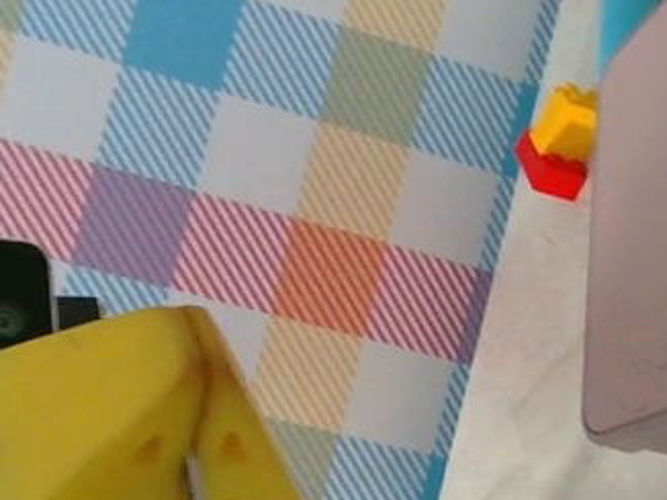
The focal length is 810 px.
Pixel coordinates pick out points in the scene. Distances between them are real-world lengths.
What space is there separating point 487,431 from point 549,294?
0.367 feet

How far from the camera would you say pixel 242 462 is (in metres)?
0.112

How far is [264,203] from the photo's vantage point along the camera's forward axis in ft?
2.316

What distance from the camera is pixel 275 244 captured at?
0.704 metres

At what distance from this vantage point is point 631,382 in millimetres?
283

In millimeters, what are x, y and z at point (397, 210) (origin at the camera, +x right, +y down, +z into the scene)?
(57, -34, 731)

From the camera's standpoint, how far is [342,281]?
0.713 meters

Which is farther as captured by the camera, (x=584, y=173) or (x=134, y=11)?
(x=134, y=11)

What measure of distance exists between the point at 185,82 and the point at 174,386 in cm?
63.1

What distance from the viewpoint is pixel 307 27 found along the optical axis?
0.729 meters

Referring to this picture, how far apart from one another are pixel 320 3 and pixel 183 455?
674mm

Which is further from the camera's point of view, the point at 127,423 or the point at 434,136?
the point at 434,136

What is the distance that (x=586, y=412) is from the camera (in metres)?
0.303

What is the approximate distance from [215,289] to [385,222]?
162 mm

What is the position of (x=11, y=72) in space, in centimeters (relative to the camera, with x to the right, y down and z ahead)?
(-26.9, -14.7, 67.4)

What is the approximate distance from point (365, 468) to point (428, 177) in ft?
0.872

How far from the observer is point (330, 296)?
71.0 cm

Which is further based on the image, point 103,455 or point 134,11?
point 134,11

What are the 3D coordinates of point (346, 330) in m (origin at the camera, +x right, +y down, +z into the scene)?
(0.011, 0.072, 0.710)

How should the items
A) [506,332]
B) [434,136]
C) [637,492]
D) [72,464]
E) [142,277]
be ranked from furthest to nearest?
[434,136] > [142,277] > [506,332] > [637,492] > [72,464]

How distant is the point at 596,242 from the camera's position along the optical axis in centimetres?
33.4

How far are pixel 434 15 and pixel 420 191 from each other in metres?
0.159

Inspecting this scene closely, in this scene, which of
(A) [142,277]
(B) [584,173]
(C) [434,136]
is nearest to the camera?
(B) [584,173]
